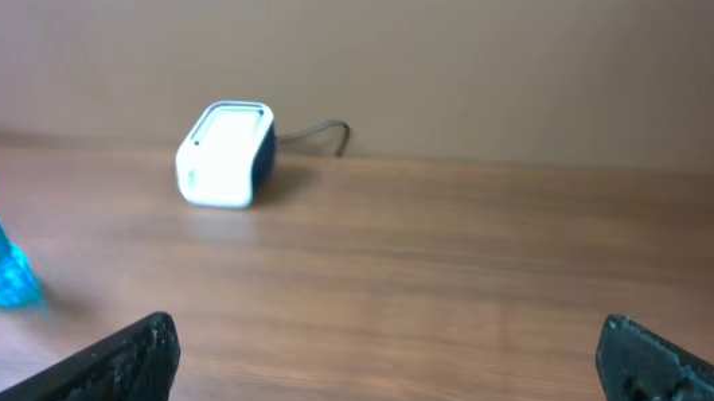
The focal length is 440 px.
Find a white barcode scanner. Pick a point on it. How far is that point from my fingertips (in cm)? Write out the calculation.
Where the fingertips would meet: at (387, 335), depth ≈ 9.5 cm
White barcode scanner: at (226, 151), depth ≈ 50.4 cm
Ahead = object depth - fingertip depth = 50.4 - 9.5 = 40.9 cm
Right of the fingertips ≈ -18.7 cm
Down from the fingertips ≈ -6.2 cm
Straight-line distance = √(ahead² + right² + down²) = √(40.9² + (-18.7)² + (-6.2)²) = 45.4 cm
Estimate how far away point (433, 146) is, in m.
0.632
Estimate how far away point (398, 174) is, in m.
0.597
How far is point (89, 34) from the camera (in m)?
0.614
